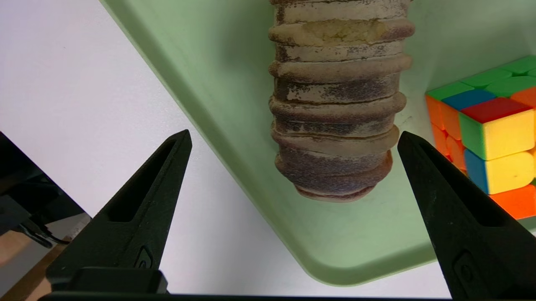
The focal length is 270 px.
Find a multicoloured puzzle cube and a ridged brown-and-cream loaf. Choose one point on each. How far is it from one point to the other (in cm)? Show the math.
Multicoloured puzzle cube: pixel (483, 107), depth ≈ 11.8 cm
Ridged brown-and-cream loaf: pixel (337, 100), depth ≈ 12.2 cm
Offset in the image plane ≈ 6.3 cm
Depth offset = 12.2 − 11.8 = 0.4 cm
Total distance = √(offset in the image plane² + depth offset²) = √(6.3² + 0.4²) = 6.3 cm
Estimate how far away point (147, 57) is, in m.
0.155
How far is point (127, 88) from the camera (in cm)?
17.7
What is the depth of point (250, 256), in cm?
23.0
